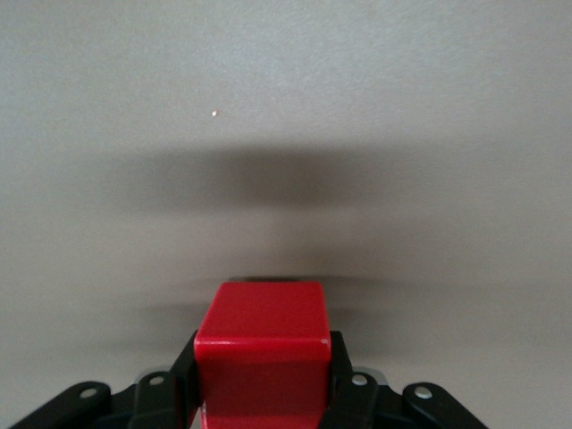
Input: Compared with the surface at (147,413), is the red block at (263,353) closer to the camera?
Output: Nope.
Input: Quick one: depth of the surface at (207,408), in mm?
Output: Somewhere near 127 mm.
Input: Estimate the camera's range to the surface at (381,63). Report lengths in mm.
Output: Roughly 146 mm.
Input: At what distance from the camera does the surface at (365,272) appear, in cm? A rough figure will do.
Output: That's 17 cm.
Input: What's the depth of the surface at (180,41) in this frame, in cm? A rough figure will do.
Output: It's about 14 cm away.
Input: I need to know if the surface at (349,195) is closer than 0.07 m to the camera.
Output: Nope.
